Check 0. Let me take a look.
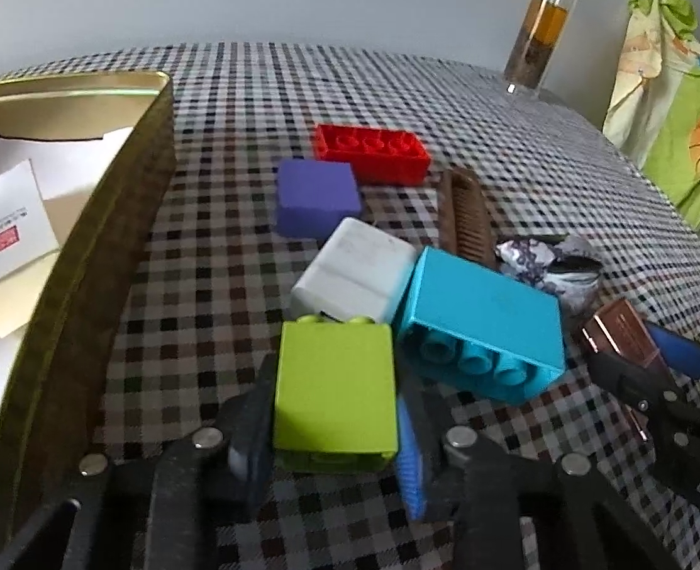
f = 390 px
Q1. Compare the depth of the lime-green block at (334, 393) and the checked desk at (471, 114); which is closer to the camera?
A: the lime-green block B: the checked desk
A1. A: the lime-green block

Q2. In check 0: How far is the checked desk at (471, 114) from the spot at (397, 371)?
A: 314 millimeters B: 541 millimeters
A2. A: 314 millimeters

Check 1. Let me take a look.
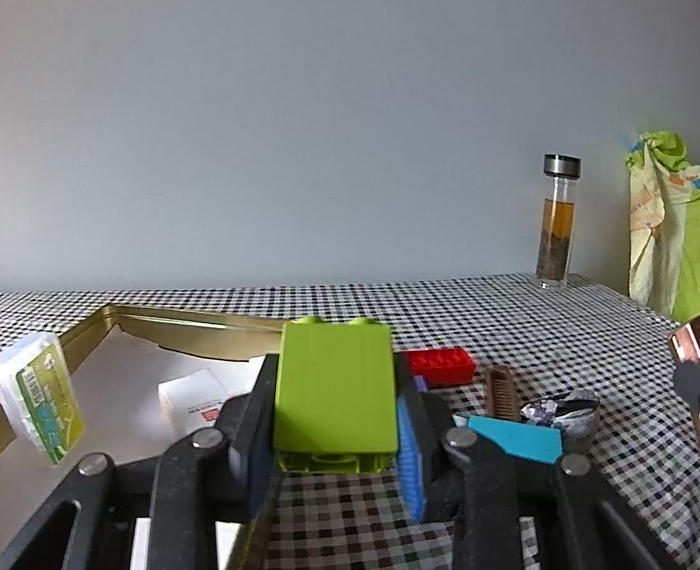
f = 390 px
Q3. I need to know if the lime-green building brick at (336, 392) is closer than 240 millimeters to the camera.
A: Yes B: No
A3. A: Yes

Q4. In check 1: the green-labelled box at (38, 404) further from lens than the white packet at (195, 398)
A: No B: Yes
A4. A: No

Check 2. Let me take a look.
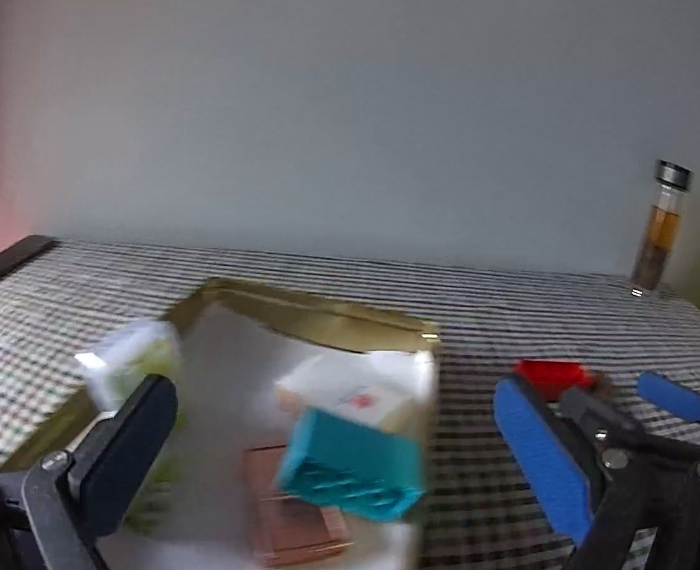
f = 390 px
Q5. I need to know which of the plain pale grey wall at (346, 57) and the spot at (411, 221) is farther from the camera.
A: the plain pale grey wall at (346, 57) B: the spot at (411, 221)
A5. B: the spot at (411, 221)

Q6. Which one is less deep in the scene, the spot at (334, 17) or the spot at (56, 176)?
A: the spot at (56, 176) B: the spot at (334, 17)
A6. B: the spot at (334, 17)

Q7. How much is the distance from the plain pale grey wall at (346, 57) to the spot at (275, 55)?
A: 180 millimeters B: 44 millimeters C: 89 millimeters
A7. C: 89 millimeters

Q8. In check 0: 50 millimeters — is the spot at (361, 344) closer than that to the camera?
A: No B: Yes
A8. A: No

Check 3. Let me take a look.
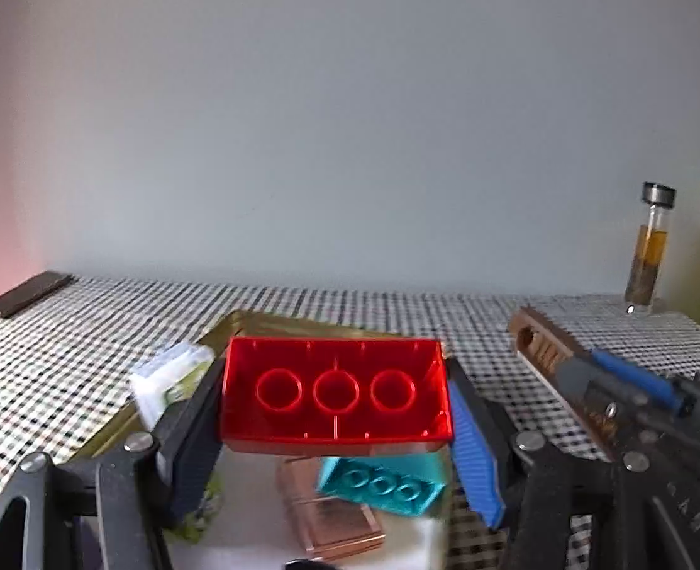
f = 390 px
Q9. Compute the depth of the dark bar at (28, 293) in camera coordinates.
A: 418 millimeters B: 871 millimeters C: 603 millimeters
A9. A: 418 millimeters

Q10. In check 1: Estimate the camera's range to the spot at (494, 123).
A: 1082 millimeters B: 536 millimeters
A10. B: 536 millimeters

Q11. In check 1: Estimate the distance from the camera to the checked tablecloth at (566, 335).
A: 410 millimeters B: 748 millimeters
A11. A: 410 millimeters

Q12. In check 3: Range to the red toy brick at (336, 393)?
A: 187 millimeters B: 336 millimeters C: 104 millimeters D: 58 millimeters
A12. C: 104 millimeters

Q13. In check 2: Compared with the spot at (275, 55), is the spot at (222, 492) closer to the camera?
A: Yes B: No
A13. A: Yes

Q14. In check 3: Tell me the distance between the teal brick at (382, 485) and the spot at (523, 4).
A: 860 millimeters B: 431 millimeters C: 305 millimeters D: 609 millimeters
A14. D: 609 millimeters

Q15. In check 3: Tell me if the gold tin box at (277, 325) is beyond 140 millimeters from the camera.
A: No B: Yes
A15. B: Yes

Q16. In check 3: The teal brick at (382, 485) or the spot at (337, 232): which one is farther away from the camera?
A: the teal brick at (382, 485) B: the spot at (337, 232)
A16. B: the spot at (337, 232)

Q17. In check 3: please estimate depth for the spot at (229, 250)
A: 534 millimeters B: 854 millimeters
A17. A: 534 millimeters

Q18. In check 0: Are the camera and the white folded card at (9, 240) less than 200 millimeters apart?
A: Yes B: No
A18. A: Yes

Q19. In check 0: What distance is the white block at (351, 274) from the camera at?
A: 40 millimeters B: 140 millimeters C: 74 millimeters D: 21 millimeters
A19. B: 140 millimeters

